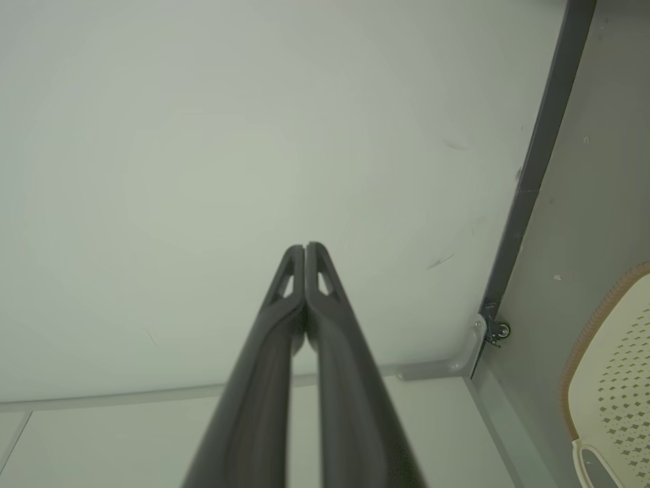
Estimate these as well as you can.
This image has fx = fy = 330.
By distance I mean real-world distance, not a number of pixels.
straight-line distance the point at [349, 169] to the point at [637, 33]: 0.410 metres.
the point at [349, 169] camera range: 0.577 metres.
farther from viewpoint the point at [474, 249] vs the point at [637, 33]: The point at [474, 249].
